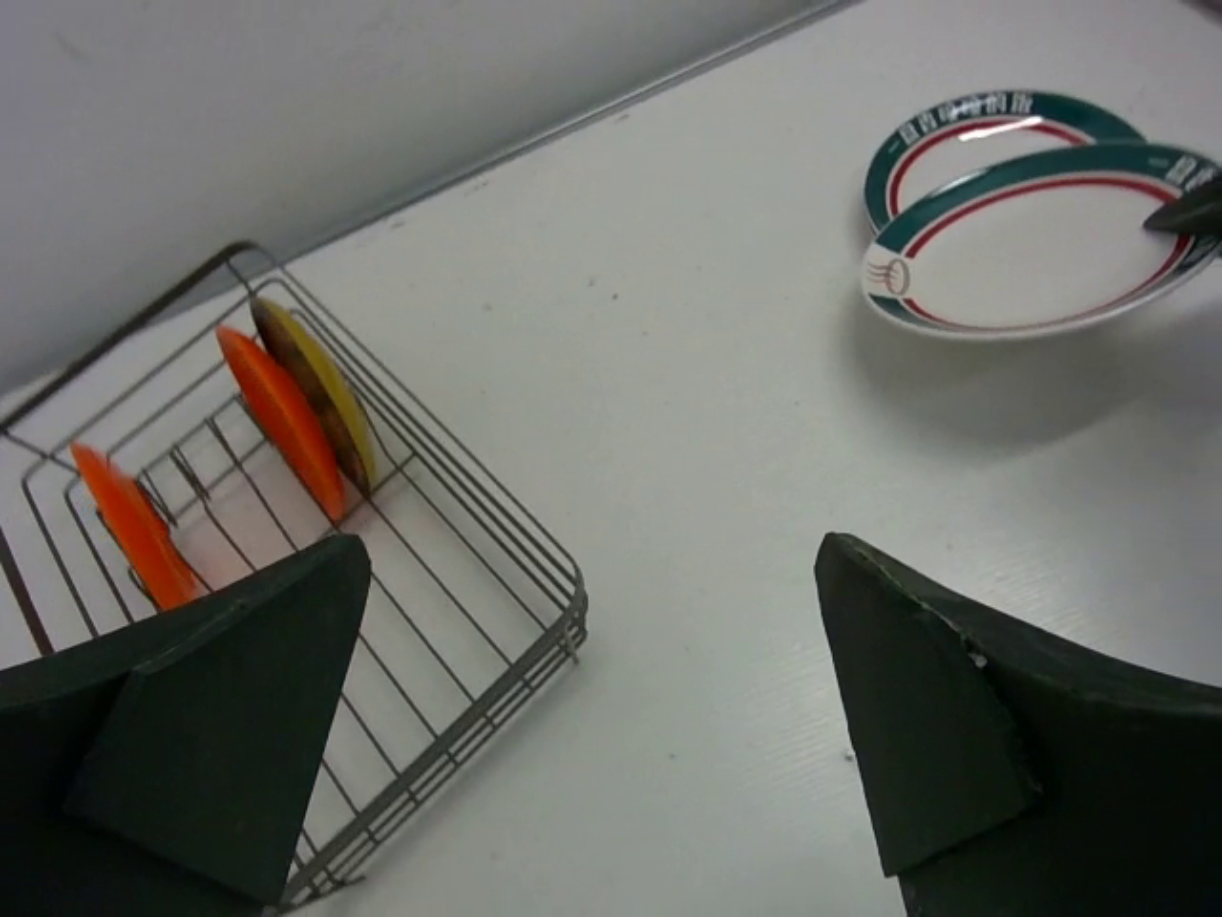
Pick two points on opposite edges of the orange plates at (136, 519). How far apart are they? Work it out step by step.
Real size ≈ 3.0 cm
Edge pixels: (112, 534), (153, 510)
Apparent size = √((153 - 112)² + (534 - 510)²) = 48 px
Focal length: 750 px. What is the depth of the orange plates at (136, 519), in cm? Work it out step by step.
Distance = focal length × real size / apparent size = 750 × 3.0 / 48 = 46.9 cm
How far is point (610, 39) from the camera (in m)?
0.696
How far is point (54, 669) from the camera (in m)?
0.081
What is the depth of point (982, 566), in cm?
43.1
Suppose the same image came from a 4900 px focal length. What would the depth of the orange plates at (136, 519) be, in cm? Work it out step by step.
Distance = focal length × real size / apparent size = 4900 × 3.0 / 48 = 306.2 cm
